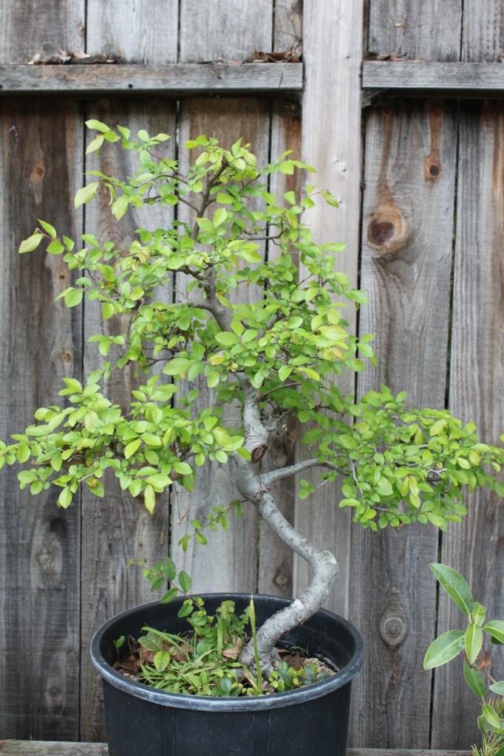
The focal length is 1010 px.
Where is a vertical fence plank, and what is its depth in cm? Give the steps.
Location: (414, 370)
Edges: (391, 746), (414, 106)
Size in pixels = √((414 − 391)² + (746 − 106)²) = 640 px
True size ≈ 95.0 cm
Depth = focal length × true size / size in pixels = 1010 × 95.0 / 640 = 149.9 cm
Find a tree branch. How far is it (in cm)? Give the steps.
Location: (296, 469)
Edges: (259, 477), (347, 470)
Size in pixels = √((347 − 259)² + (477 − 470)²) = 88 px
True size ≈ 11.7 cm
Depth = focal length × true size / size in pixels = 1010 × 11.7 / 88 = 134.3 cm
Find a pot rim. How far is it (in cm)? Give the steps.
Location: (227, 701)
Edges: (96, 667), (359, 667)
Size in pixels = 359 − 96 = 263 px
True size ≈ 30.5 cm
Depth = focal length × true size / size in pixels = 1010 × 30.5 / 263 = 117.1 cm
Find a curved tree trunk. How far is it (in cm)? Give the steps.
Location: (284, 531)
Edges: (250, 385), (270, 673)
Size in pixels = √((270 − 250)² + (673 − 385)²) = 289 px
True size ≈ 37.0 cm
Depth = focal length × true size / size in pixels = 1010 × 37.0 / 289 = 129.3 cm
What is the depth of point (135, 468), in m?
1.139
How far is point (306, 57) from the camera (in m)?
1.455
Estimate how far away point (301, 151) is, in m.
1.484
